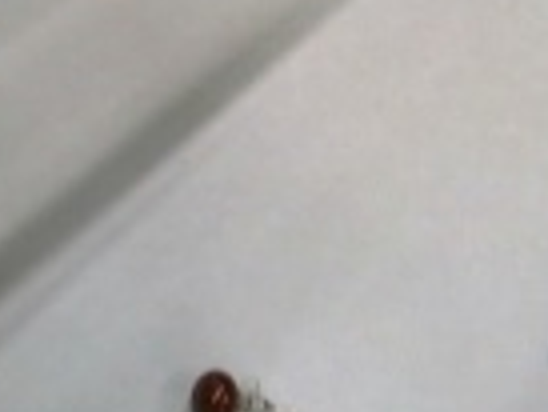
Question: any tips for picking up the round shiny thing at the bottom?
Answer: grip it gently and squarely from both sides, since a smooth round thing like that could slip or roll away.

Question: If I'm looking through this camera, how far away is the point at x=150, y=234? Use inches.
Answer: 7.5

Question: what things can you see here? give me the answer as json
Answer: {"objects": ["shiny dark reddish-brown rounded object", "small silvery piece beside it", "pale grey-white surface", "grey diagonal band"]}

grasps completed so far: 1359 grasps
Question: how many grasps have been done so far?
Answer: 1359 grasps

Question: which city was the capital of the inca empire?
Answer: cusco

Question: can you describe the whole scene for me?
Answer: it's a blurry view of a mostly empty pale grey-white surface with a darker grey band running diagonally across the upper left. at the bottom edge there's a shiny dark reddish-brown rounded object with a small silvery piece next to it, both partly cut off.

